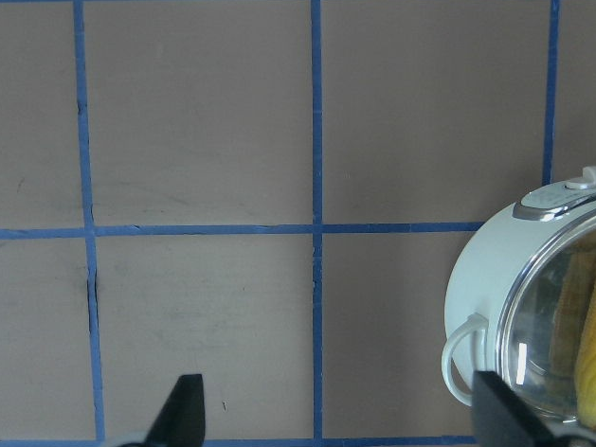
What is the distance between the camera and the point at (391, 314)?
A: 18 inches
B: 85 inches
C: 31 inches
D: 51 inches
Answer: A
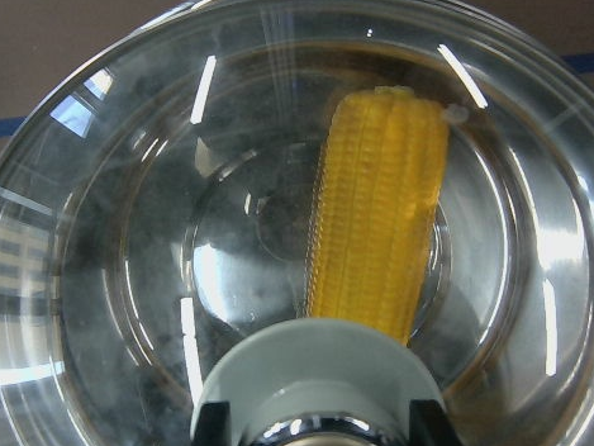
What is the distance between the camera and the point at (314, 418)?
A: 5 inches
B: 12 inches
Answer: A
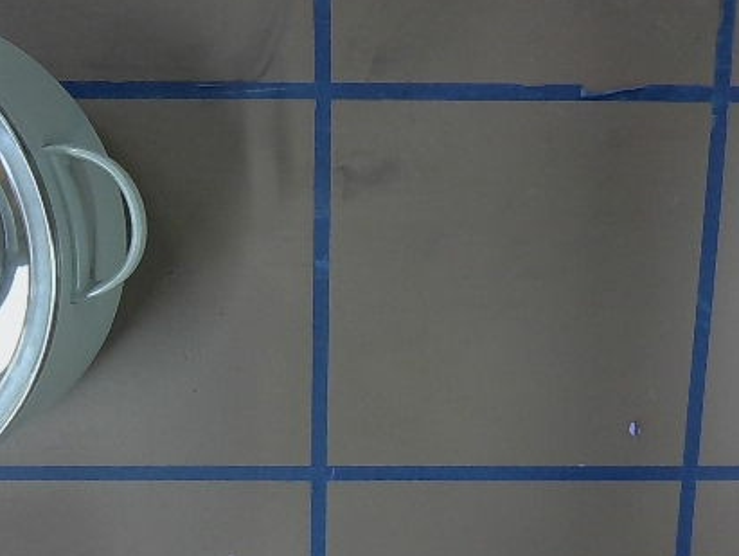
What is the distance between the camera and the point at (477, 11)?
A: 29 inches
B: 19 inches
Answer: B
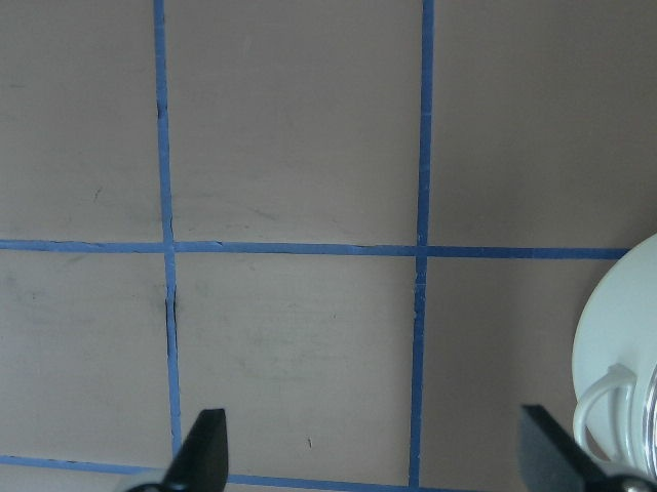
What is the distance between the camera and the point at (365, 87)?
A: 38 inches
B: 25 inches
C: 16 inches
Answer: C
